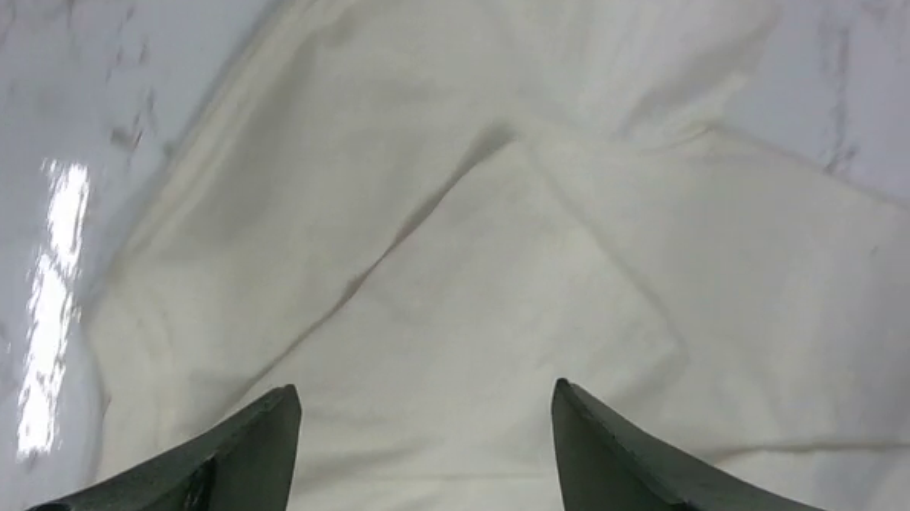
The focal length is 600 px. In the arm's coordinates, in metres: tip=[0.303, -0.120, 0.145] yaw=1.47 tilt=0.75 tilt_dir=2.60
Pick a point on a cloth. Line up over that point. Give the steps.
Cloth: at (459, 188)
Where the gripper would land: (314, 304)
Gap right in the image ≈ 0.072 m
Gap up in the image ≈ 0.052 m
Image right, in the arm's axes = (cos(yaw), sin(yaw)) = (cos(1.47), sin(1.47)) = (0.101, 0.995)
Image up, in the arm's axes = (-sin(yaw), cos(yaw)) = (-0.995, 0.101)
Move = gap right × image right + gap up × image up = 0.072 × (0.101, 0.995) + 0.052 × (-0.995, 0.101) = (-0.044, 0.077) m
New position = tip + move = (0.303, -0.120) + (-0.044, 0.077) = (0.259, -0.043) m
Length of the move = √((-0.044)² + 0.077²) = 0.089 m
Already lined up (within 0.02 m)? 0.089 ≥ 0.02, so no
